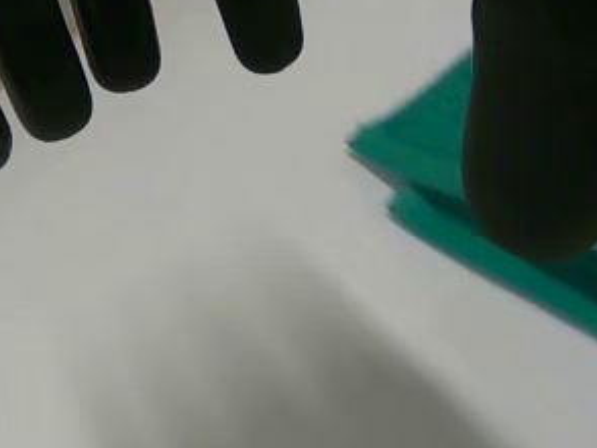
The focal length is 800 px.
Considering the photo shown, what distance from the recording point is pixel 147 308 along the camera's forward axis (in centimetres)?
31.2

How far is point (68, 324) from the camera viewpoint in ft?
1.075

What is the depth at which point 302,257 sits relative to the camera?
293mm

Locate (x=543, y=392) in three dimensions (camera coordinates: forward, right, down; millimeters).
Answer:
(206, 60, 42)

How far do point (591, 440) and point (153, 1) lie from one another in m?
0.566

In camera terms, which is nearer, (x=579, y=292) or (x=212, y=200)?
(x=579, y=292)

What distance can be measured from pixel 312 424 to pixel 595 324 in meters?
0.080

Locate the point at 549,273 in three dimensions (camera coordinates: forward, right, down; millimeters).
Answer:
(234, 70, 14)

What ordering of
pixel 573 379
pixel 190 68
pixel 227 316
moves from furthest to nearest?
pixel 190 68
pixel 227 316
pixel 573 379

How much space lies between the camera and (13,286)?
378 mm

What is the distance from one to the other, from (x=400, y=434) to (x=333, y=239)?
3.76 inches

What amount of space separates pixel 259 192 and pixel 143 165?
10.4 cm

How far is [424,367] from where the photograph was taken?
0.229m

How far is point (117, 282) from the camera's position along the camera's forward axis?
1.109 ft

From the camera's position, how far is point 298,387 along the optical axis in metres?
0.243

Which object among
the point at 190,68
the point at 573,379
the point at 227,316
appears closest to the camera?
the point at 573,379

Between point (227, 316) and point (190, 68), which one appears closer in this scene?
point (227, 316)

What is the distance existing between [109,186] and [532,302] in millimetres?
259

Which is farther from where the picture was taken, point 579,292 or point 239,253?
point 239,253

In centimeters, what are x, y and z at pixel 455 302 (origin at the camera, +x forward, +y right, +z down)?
(24.3, 4.6, 2.3)

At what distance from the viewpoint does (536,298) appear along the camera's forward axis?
0.231 meters

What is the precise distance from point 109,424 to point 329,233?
10.4 centimetres

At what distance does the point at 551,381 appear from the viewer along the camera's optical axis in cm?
20.8
